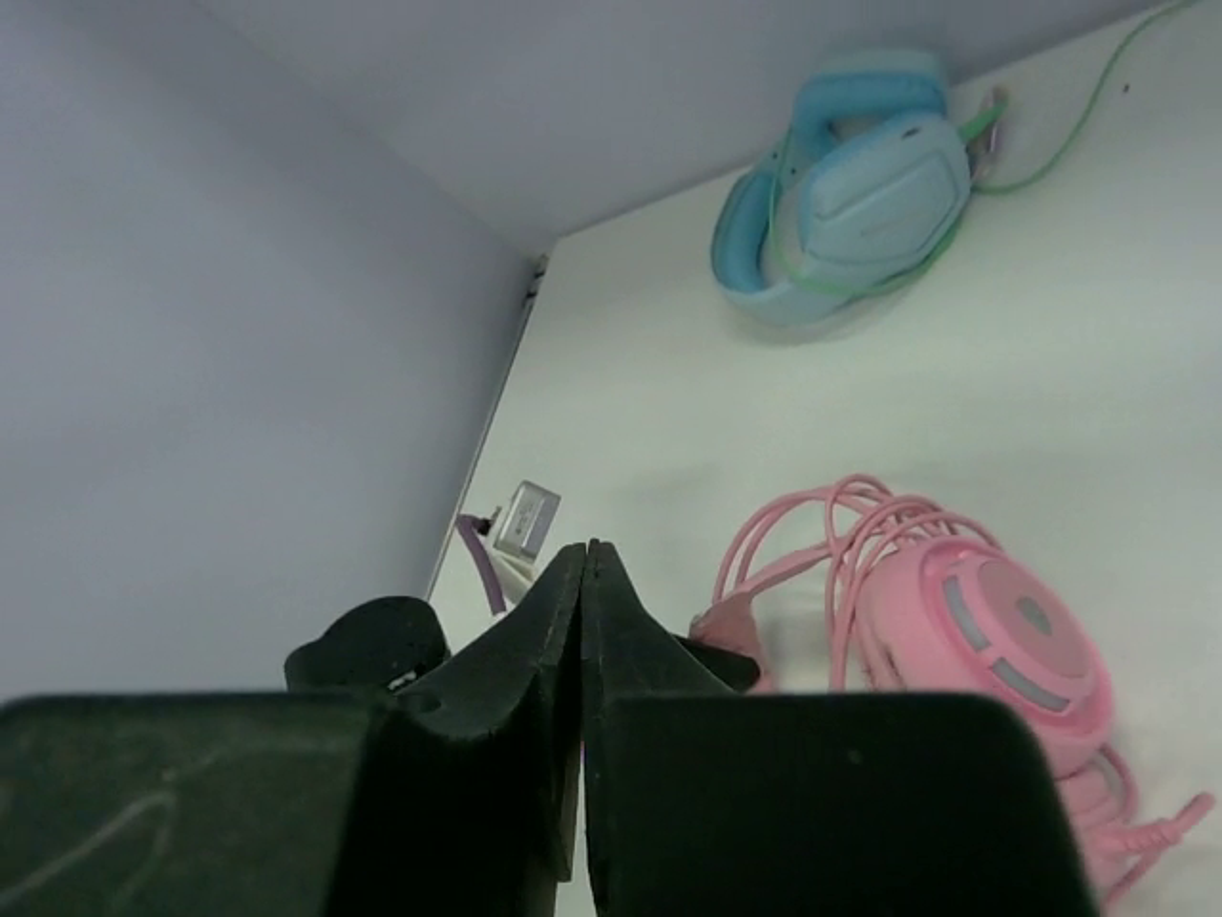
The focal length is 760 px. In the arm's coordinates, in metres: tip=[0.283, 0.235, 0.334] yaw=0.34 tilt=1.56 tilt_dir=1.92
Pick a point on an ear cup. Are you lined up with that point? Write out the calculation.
Ear cup: pixel (965, 621)
Where the gripper would land if lowered straight down: (1085, 832)
Offset right in the picture ~ 0.016 m, after correcting for the viewing angle (in raw pixels, the point is left of the landing spot)
Offset up in the picture ~ 0.045 m
Picture right, in the arm's axes = (cos(yaw), sin(yaw)) = (cos(0.34), sin(0.34)) = (0.943, 0.333)
Picture up, in the arm's axes = (-sin(yaw), cos(yaw)) = (-0.333, 0.943)
Move = offset right * picture right + offset up * picture up = 0.016 * (0.943, 0.333) + 0.045 * (-0.333, 0.943) = (0.000, 0.048) m
New position = tip + move = (0.283, 0.235) + (0.000, 0.048) = (0.283, 0.283) m
Distance to move = sqrt(0.000**2 + 0.048**2) = 0.048 m
Lined up (within 0.02 m)? 0.048 >= 0.02, so no
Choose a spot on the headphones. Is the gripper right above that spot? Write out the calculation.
Headphones: pixel (871, 201)
Where the gripper would land if lowered straight down: (1085, 832)
Offset right in the picture ~ 0.031 m, after correcting for the viewing angle (in raw pixels, the point is left of the landing spot)
Offset up in the picture ~ 0.345 m
Picture right, in the arm's axes = (cos(yaw), sin(yaw)) = (cos(0.34), sin(0.34)) = (0.943, 0.333)
Picture up, in the arm's axes = (-sin(yaw), cos(yaw)) = (-0.333, 0.943)
Move = offset right * picture right + offset up * picture up = 0.031 * (0.943, 0.333) + 0.345 * (-0.333, 0.943) = (-0.086, 0.336) m
New position = tip + move = (0.283, 0.235) + (-0.086, 0.336) = (0.197, 0.571) m
Distance to move = sqrt((-0.086)**2 + 0.336**2) = 0.347 m
Lined up (within 0.02 m)? 0.347 >= 0.02, so no
